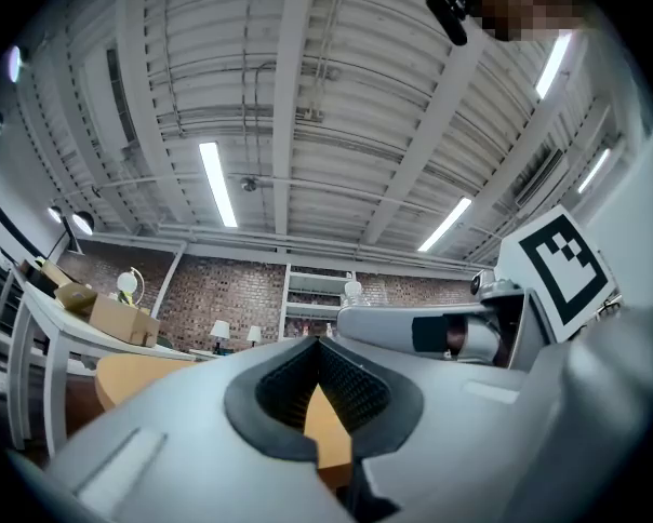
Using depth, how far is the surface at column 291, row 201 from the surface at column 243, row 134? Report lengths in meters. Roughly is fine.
Best guess: 1.2 metres.
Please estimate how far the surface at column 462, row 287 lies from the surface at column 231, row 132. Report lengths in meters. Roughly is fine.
roughly 5.8 metres
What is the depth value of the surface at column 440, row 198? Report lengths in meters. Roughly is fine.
Depth: 2.4 metres.
